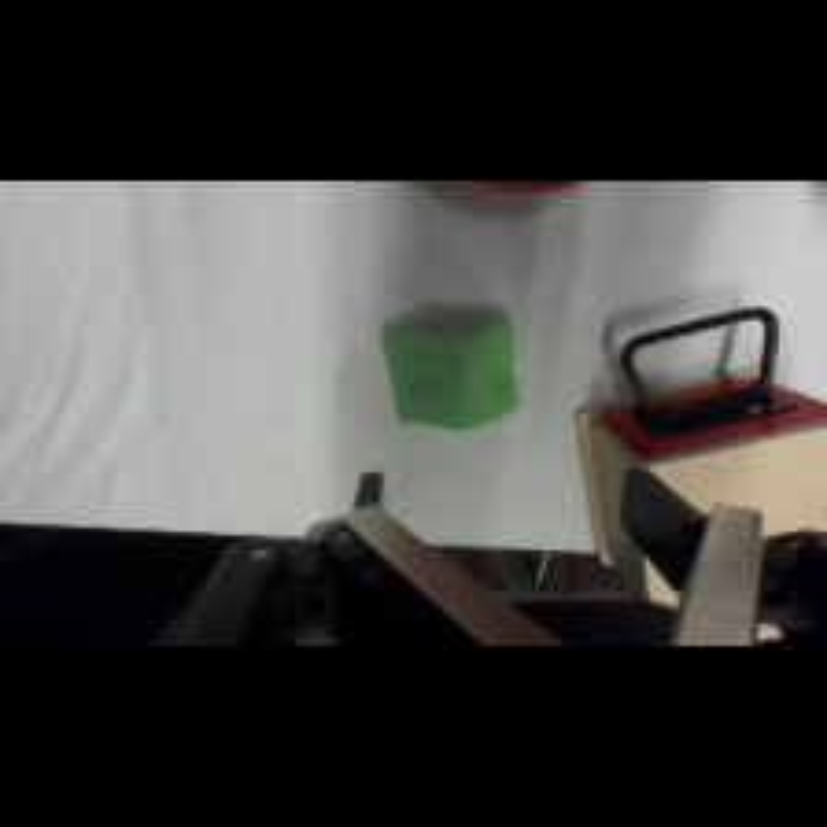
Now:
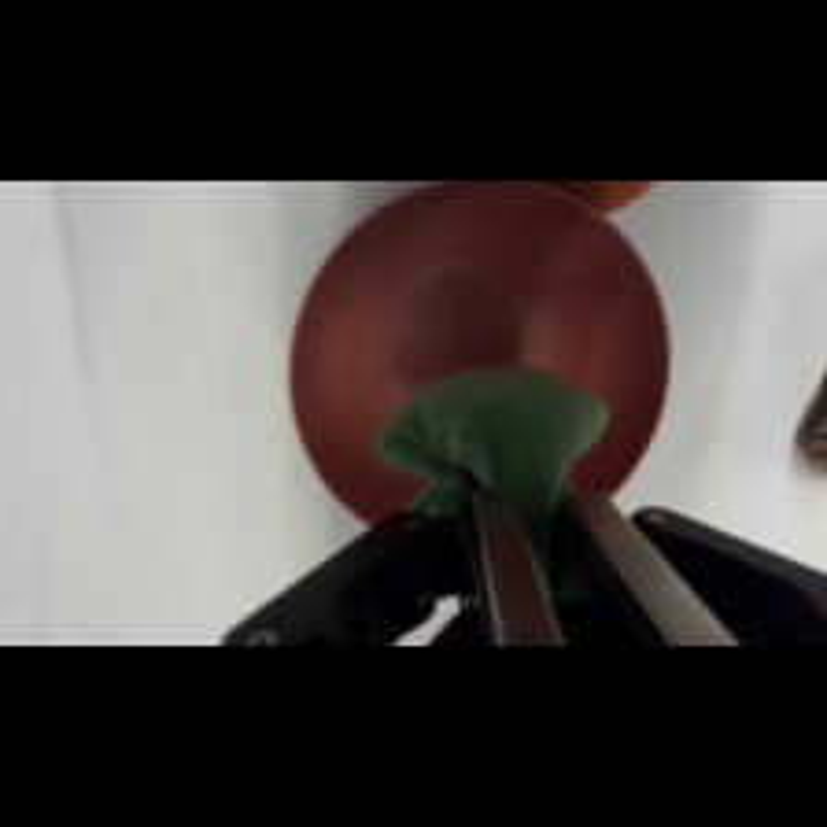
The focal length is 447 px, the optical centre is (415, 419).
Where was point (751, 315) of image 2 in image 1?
out of view
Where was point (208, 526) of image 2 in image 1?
[279, 221]
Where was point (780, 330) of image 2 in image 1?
out of view
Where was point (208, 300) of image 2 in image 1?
out of view
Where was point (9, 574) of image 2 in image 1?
[108, 260]
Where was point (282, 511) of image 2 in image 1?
[344, 209]
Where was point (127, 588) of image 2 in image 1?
[207, 282]
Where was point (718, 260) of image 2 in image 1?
out of view
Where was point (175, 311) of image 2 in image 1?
out of view
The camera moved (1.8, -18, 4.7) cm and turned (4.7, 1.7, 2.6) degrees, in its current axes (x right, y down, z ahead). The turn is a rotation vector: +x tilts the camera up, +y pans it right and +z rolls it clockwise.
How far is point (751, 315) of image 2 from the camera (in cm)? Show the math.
Match in image 1: out of view, so can't triangulate
Estimated depth ~ 26.4 cm
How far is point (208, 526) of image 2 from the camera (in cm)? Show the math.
Match in image 1: (279, 221)
Lens distortion: small
Corrected for the turn = (279, 221) rotated by (-4.7, -1.7, -2.6) degrees = (261, 268)
Disparity in y = 268 - 526 = -258 px
Pixels from centre = 268 - 419 = -151 px
Depth = (focal length * move down - pixels from centre * move ahead) / disparity = (447 * (-18) - (-151) * 4.7) / (-258) = (-8046 - (-709.7)) / (-258) = -7336.3 / (-258) = 28.4 cm
